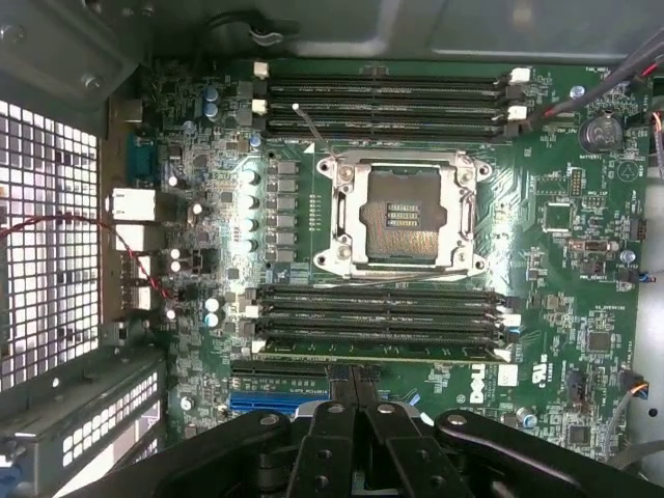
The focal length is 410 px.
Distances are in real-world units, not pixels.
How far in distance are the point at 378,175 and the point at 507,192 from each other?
77 mm

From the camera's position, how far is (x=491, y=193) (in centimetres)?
24.1

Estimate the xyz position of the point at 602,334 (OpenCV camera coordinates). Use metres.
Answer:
(0.163, 0.048, 0.242)

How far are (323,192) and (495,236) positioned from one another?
106 mm

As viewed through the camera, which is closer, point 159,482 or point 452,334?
point 159,482

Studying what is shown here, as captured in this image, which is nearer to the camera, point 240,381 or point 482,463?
point 482,463

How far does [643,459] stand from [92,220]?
343 millimetres

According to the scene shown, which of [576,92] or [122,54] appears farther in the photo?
[576,92]

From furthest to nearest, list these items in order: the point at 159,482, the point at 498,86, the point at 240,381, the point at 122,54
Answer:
the point at 240,381 > the point at 498,86 > the point at 122,54 > the point at 159,482

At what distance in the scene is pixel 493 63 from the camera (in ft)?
0.772

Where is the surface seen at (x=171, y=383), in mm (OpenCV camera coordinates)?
(-100, 81, 255)

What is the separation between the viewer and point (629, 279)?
238 mm

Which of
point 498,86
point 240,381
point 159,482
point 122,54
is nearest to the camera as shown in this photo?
point 159,482

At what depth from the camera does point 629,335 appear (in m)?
0.242

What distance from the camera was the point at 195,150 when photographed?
9.73 inches

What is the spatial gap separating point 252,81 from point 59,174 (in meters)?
0.115

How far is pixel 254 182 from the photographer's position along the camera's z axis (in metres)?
0.243

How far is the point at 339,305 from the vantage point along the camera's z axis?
245mm

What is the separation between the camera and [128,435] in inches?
8.33

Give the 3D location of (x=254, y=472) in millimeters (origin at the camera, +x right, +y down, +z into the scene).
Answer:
(-17, 50, 93)

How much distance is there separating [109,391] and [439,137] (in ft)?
0.728

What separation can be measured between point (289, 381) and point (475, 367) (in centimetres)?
11.3

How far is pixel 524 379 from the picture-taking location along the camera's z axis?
246 millimetres
